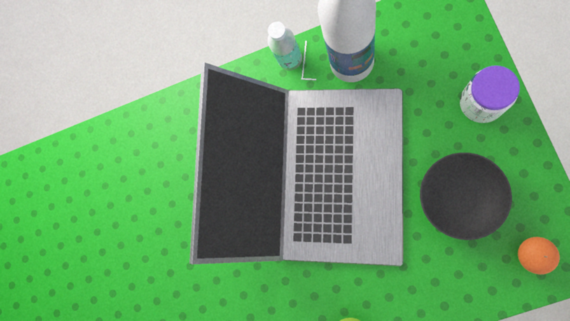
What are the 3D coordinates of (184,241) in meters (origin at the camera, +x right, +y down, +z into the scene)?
(-0.203, 0.163, 0.939)

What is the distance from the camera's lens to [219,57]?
193.4 cm

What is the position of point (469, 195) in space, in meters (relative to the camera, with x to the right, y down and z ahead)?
(0.340, 0.065, 0.851)

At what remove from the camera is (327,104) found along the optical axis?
3.002 feet

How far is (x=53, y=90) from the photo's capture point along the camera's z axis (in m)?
2.053

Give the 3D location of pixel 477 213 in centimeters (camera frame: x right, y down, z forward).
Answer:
(35.1, 9.7, 84.3)

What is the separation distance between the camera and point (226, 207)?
2.623 ft

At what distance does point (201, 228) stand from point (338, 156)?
11.84 inches

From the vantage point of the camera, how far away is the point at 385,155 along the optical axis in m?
0.881

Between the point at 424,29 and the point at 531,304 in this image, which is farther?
the point at 424,29

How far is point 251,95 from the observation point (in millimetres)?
860

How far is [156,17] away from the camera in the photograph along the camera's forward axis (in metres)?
2.013

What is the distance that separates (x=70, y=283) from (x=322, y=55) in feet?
2.319

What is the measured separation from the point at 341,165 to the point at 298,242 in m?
0.171

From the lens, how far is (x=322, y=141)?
905 mm

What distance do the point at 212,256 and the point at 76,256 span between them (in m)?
0.382

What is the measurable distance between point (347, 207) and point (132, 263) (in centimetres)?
45.6

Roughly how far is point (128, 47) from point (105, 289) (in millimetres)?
1343

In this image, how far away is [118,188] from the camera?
38.64 inches

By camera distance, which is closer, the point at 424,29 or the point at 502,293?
the point at 502,293
